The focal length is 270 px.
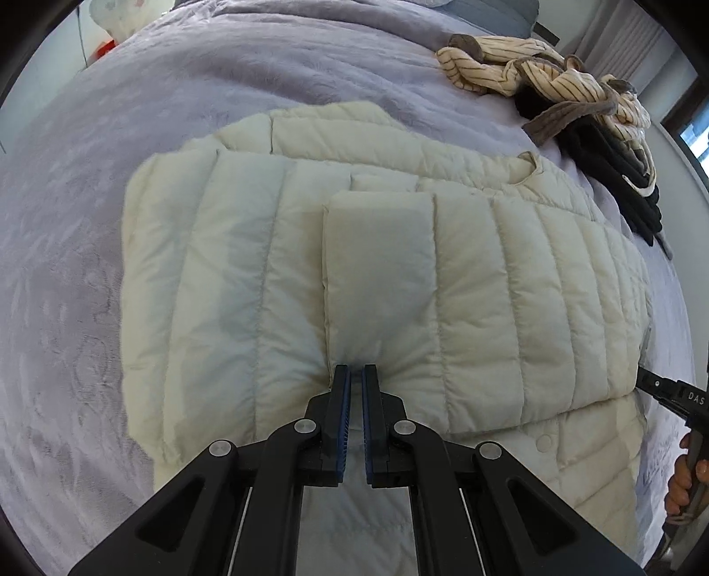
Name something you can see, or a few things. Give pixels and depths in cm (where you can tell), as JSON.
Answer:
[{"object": "cream quilted jacket", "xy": [221, 265], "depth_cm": 11.1}, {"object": "bed", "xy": [177, 110], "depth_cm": 18.7}, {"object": "striped cream garment", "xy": [531, 71]}]

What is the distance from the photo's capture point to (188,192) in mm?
113

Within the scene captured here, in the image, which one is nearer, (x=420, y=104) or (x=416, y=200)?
(x=416, y=200)

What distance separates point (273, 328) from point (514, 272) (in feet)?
0.405

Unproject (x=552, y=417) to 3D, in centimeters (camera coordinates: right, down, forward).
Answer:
(11.9, 7.0, 12.3)

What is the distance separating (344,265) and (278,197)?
51 millimetres

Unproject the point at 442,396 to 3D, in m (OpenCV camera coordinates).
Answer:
(0.038, 0.041, 0.112)

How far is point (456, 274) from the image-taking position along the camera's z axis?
0.420 ft

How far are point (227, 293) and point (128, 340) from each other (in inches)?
2.14

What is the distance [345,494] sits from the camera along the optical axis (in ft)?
0.309

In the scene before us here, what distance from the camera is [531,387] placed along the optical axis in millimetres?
118

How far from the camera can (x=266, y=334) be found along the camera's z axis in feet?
0.356

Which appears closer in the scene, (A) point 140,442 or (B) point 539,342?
(A) point 140,442

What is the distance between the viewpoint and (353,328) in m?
0.116

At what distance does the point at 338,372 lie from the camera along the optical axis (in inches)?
4.23

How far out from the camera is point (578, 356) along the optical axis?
124 millimetres

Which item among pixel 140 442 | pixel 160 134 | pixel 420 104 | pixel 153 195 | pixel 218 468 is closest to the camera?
pixel 218 468

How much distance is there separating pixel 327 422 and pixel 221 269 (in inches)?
3.13
